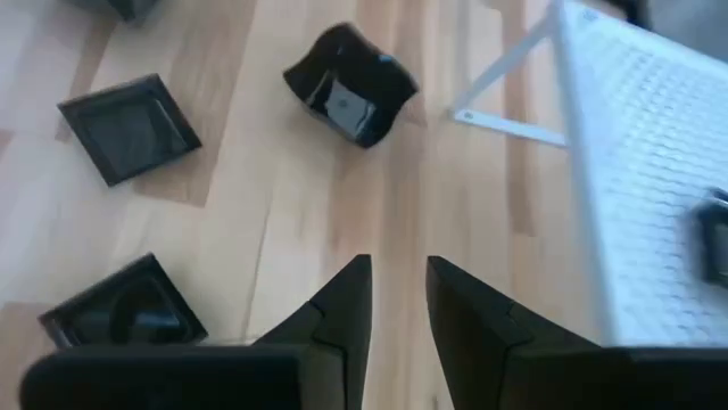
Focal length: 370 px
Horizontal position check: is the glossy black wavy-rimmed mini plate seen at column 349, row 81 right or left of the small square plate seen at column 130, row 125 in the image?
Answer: right
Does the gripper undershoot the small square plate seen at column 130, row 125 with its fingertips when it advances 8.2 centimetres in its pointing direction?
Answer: yes
